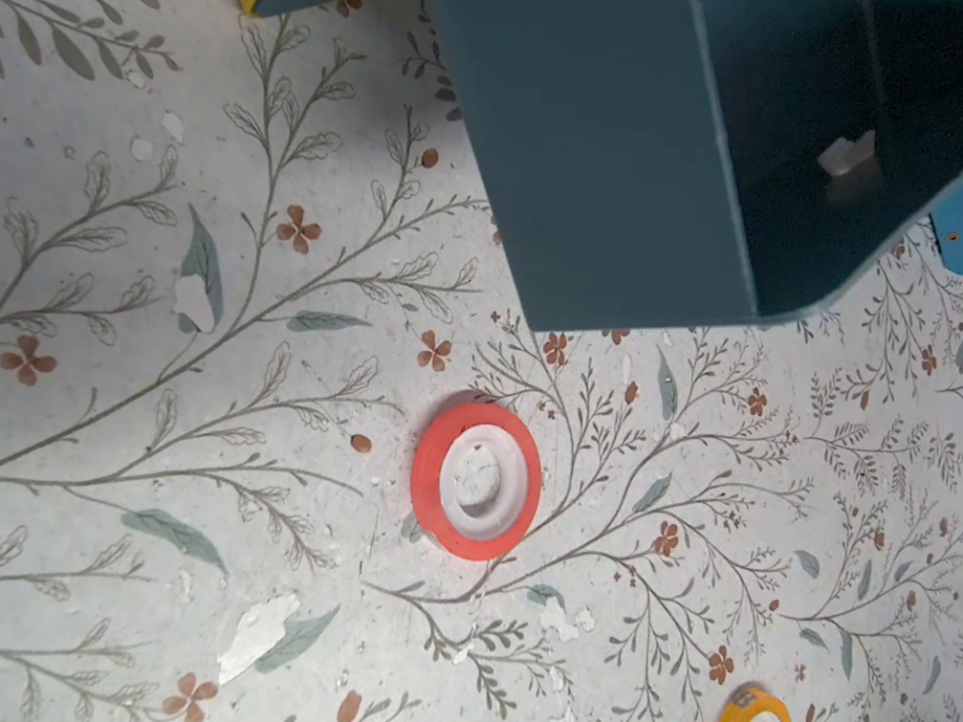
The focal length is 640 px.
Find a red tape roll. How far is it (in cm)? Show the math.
Location: (480, 533)
Edges: (476, 404), (476, 560)
Apparent span = 560 - 404 = 156 px
Actual span ≈ 5.5 cm
Depth = focal length × actual span / apparent span = 640 × 5.5 / 156 = 22.6 cm
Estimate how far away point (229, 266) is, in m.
0.197
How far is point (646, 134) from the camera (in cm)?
11.4
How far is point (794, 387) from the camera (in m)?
0.334
